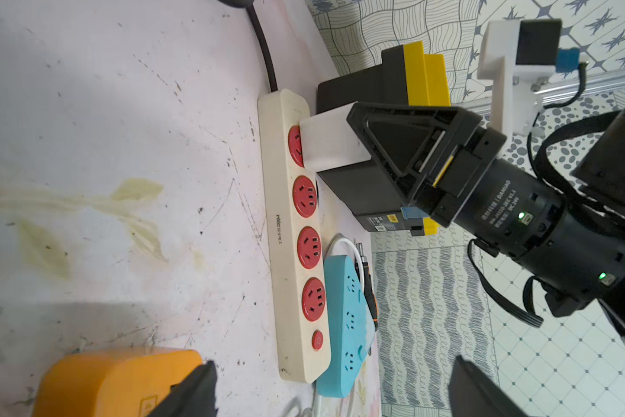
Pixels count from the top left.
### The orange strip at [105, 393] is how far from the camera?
9.9 cm

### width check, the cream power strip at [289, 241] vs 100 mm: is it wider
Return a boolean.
false

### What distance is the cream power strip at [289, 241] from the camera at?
25.7 cm

